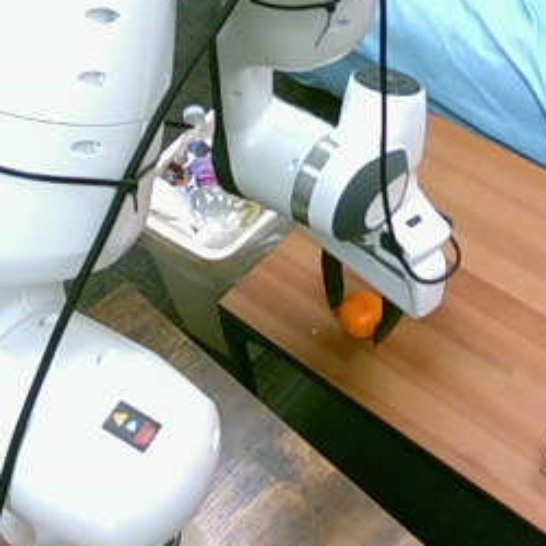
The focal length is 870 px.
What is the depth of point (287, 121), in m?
0.827
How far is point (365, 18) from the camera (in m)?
0.619
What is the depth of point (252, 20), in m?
0.653
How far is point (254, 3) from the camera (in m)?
0.635
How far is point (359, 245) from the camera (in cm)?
96.3
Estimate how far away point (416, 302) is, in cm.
91.7
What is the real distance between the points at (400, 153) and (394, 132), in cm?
2.2
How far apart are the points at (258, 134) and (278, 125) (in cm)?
2.2
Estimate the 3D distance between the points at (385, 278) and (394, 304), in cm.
3.8
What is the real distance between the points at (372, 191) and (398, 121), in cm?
8.2
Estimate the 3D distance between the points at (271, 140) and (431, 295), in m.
0.254
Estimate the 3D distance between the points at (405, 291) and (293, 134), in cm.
23.1
